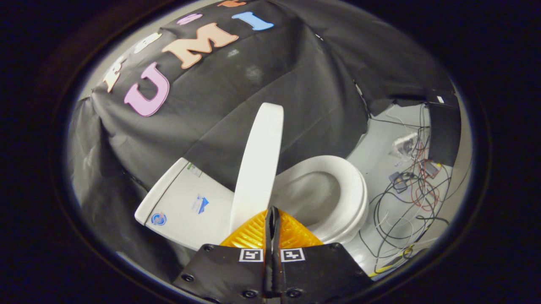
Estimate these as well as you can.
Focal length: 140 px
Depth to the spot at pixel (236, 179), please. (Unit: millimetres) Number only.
733
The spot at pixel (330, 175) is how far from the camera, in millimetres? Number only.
358
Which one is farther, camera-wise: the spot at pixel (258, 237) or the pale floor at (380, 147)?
pale floor at (380, 147)
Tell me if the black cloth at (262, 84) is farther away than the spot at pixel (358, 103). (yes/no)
no
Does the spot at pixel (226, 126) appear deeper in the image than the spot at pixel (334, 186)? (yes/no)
yes
